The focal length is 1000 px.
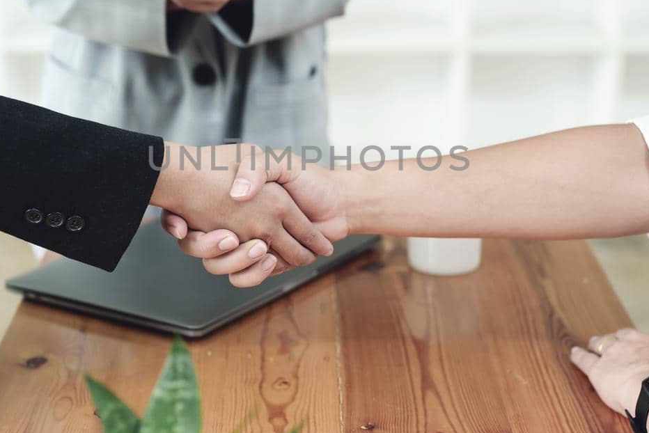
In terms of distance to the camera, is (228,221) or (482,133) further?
(482,133)

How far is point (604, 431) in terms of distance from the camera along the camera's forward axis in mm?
938

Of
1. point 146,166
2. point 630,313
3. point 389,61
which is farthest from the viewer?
point 389,61

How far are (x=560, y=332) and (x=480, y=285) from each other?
0.16 meters

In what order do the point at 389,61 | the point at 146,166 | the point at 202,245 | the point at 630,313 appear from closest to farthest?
the point at 146,166, the point at 202,245, the point at 630,313, the point at 389,61

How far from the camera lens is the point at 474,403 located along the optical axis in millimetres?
981

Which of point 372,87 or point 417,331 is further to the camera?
point 372,87

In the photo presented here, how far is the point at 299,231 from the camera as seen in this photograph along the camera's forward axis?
1.24 m

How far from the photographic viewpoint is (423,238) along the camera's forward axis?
1.27 metres

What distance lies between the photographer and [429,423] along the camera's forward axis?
3.09ft

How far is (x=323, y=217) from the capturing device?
1.29 meters

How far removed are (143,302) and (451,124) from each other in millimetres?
2263

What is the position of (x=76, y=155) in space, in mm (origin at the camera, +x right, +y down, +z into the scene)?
(-239, -59, 958)

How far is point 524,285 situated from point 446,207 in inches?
5.5

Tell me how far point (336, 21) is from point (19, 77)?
108 centimetres

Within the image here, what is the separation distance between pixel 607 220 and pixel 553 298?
11cm

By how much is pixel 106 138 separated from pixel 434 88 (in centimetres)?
263

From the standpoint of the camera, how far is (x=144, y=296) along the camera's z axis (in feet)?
3.80

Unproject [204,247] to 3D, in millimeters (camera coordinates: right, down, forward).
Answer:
(-140, 36, 1165)

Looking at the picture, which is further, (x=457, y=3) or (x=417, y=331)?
(x=457, y=3)

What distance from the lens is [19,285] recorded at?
1185 millimetres

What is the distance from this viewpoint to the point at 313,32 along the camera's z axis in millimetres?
1839

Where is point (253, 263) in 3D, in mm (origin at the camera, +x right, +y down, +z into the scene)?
(-83, 55, 1178)
